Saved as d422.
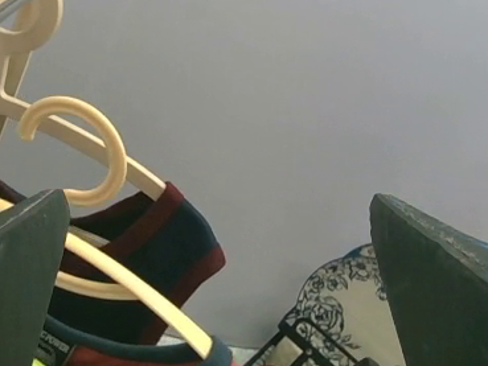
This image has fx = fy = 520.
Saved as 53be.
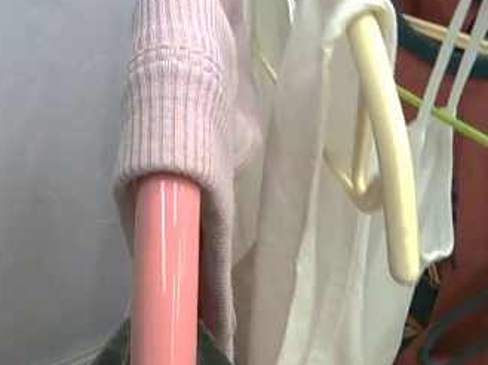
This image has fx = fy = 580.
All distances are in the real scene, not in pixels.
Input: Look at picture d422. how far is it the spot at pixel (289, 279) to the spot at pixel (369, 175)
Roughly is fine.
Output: approximately 25 cm
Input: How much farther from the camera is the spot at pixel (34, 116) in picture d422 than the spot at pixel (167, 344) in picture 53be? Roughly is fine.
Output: 19 cm
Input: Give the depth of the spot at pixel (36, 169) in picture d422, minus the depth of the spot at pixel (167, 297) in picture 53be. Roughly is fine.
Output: 65 cm
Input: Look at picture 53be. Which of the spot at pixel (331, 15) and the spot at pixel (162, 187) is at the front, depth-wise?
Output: the spot at pixel (162, 187)
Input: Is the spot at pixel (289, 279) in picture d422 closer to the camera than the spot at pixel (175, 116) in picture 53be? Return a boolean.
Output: false
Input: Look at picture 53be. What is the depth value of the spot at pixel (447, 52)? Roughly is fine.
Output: approximately 33 cm
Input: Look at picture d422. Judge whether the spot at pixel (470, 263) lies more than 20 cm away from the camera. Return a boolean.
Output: false
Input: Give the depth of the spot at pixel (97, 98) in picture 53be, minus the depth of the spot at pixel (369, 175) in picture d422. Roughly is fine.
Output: -28 cm
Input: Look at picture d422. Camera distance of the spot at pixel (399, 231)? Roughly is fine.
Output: approximately 13 cm
